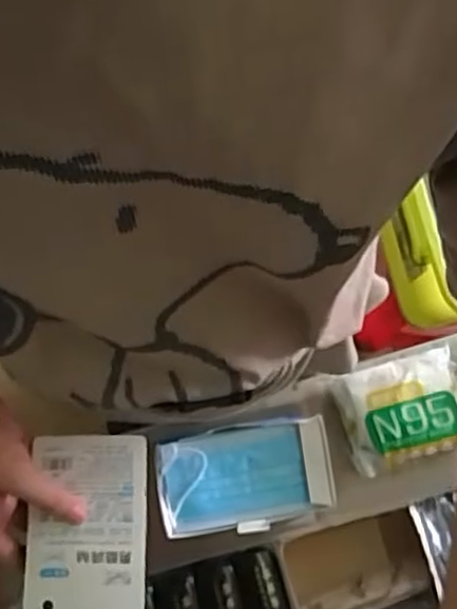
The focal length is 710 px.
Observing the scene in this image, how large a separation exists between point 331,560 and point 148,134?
0.668m

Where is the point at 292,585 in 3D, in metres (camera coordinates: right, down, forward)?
(0.070, 0.306, 0.774)

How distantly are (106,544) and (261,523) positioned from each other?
0.302 m

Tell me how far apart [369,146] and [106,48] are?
11.1cm

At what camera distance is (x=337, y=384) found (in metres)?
0.833

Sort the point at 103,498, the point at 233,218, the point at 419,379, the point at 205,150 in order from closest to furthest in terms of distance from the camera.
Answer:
1. the point at 205,150
2. the point at 233,218
3. the point at 103,498
4. the point at 419,379

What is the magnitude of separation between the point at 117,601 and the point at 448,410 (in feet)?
1.482

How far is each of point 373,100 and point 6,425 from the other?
344 millimetres

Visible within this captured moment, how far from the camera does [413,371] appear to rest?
0.823 meters

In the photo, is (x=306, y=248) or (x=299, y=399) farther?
(x=299, y=399)

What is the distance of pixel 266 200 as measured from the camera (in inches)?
12.06

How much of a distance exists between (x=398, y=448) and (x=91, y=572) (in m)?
0.411

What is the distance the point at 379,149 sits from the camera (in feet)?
0.951

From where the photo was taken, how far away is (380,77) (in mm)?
261

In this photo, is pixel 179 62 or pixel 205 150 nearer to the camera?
pixel 179 62

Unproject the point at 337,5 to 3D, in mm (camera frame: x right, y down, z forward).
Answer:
(35, -97, 237)

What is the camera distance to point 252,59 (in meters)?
0.245

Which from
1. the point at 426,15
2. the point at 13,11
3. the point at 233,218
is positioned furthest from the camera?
the point at 233,218

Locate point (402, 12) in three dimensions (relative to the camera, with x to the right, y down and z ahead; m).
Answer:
(0.058, -0.097, 0.244)

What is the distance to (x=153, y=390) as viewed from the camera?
0.481 meters

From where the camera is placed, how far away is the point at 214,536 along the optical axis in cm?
77.6

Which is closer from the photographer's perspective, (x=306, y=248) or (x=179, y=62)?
(x=179, y=62)

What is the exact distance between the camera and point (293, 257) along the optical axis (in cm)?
35.9
